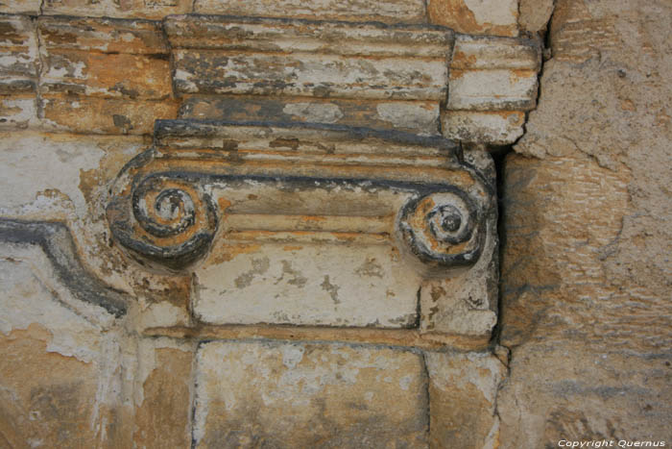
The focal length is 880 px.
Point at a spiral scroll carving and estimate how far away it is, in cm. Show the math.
Location: (164, 220)
Edge pixels: (108, 213), (215, 227)
Apparent span = √((215 - 108)² + (227 - 213)²) = 108 px
Actual span ≈ 17.0 cm
Distance from the camera = focal length × actual span / apparent span = 880 × 17.0 / 108 = 138.5 cm
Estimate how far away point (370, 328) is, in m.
1.441
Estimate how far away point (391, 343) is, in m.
1.461
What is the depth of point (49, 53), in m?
1.479
